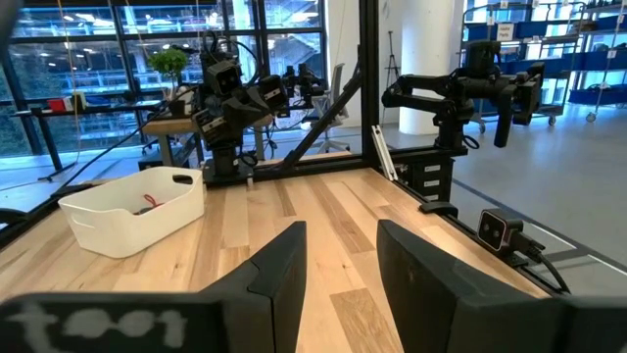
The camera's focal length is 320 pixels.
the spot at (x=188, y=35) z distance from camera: 402 cm
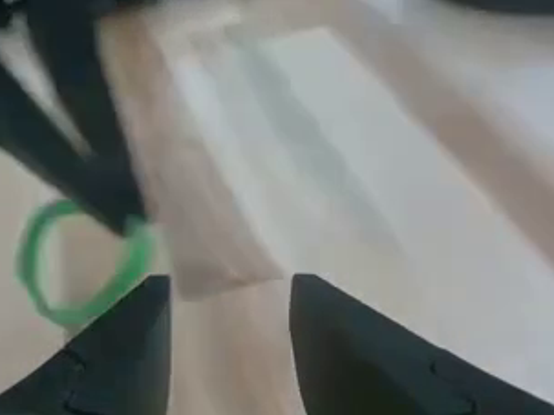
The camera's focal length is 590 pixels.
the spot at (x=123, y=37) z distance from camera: 39 cm
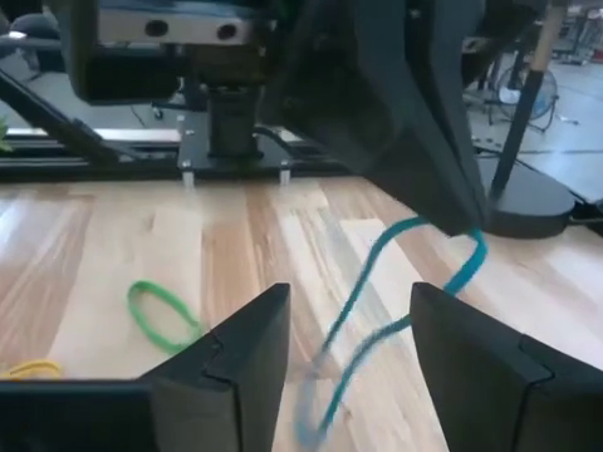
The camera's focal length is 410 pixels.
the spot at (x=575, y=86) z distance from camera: 420 cm
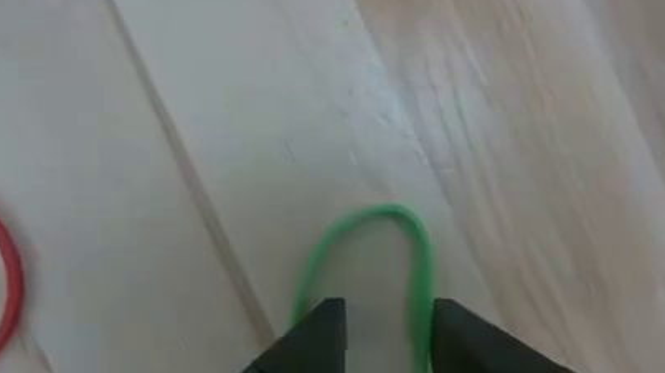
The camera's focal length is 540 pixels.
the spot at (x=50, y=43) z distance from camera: 10 cm
